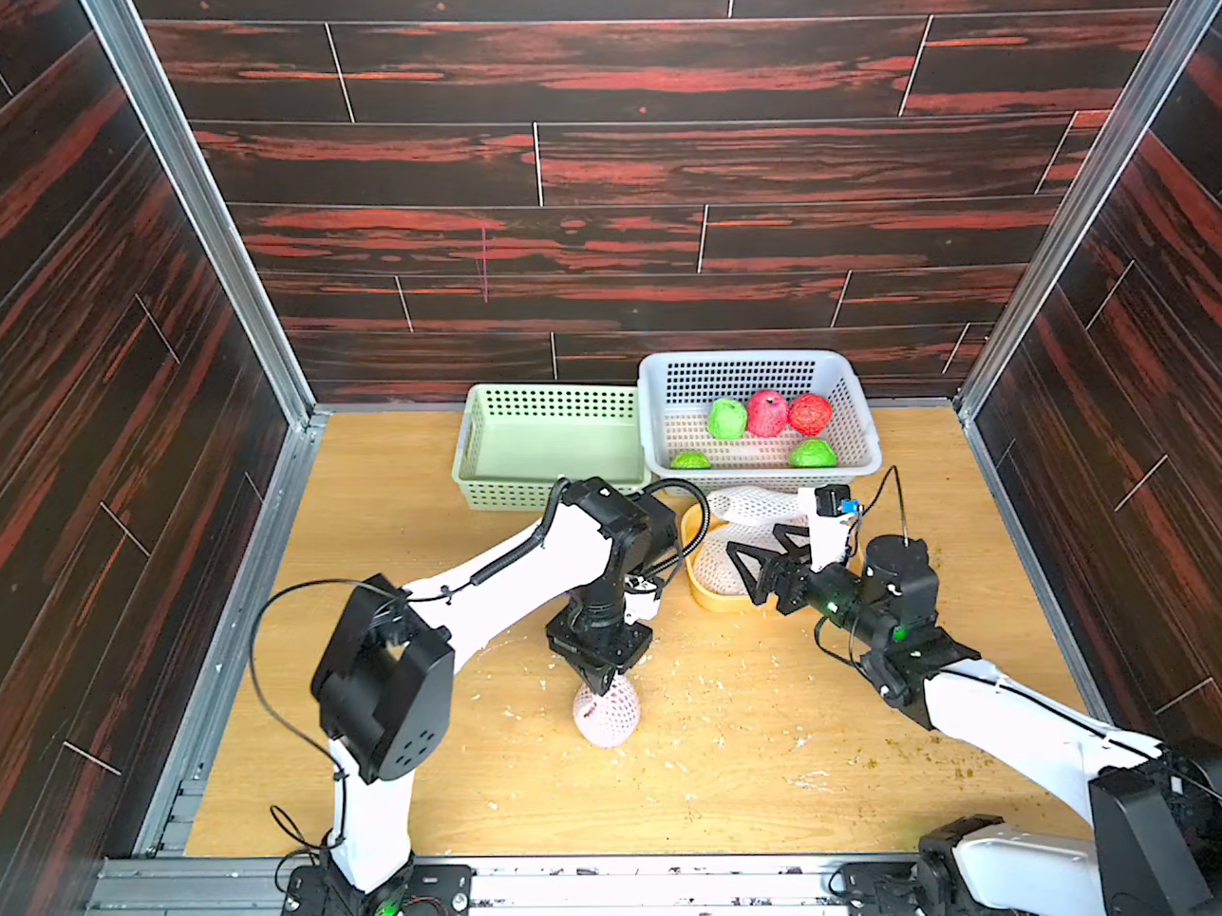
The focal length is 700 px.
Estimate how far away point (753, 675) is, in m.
0.920
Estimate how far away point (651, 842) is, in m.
0.798
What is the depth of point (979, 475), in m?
1.124
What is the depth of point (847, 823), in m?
0.810
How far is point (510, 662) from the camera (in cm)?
93.3
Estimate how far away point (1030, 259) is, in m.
1.034
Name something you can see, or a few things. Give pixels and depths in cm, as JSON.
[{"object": "pink apple in net front", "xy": [768, 413], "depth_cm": 112.1}, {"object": "green apple in net", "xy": [728, 420], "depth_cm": 112.9}, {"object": "red apple", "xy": [809, 416], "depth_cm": 112.4}]
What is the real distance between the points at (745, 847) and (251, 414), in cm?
93.7
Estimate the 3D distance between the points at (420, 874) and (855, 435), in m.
0.834
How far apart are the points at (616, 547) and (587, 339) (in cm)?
59.5
